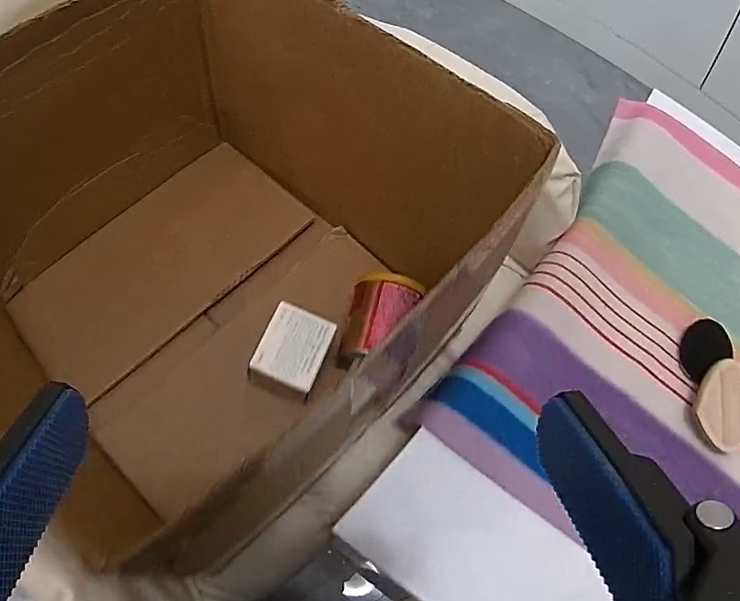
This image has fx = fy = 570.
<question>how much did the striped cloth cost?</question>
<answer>can't tell from the photo</answer>
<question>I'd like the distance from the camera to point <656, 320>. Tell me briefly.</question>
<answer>It's about 41.6 centimetres away.</answer>
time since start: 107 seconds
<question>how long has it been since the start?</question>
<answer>107 seconds</answer>
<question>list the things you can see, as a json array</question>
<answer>["open cardboard box", "small white box", "red and pink can with a yellow rim", "striped cloth", "black oval pad", "beige oval pad", "blue gripper fingers"]</answer>
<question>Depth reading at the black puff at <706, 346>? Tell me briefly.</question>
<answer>Maybe 39.4 centimetres.</answer>
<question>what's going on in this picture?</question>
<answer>a gripper with two blue fingers is over an open cardboard box holding a small white box and a reddish can, next to a striped cloth with a black and a beige pad on it.</answer>
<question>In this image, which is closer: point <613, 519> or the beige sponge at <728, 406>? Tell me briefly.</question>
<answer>point <613, 519></answer>
